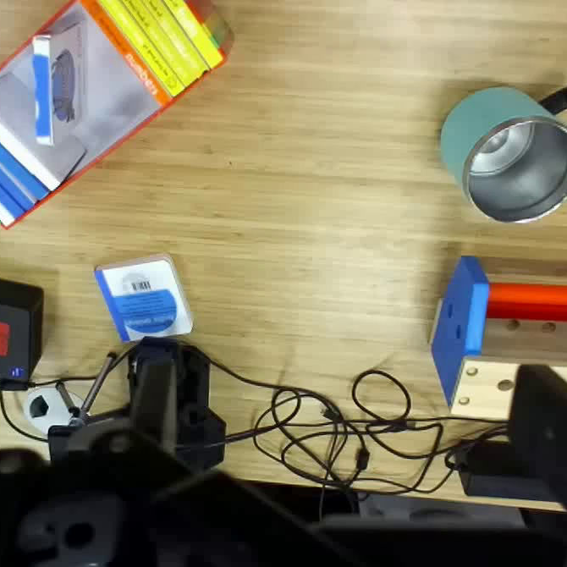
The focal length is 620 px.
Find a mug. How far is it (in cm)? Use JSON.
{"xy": [511, 149], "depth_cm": 60.0}
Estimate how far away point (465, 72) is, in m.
0.574
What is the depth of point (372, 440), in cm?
84.6
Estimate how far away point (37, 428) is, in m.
0.899
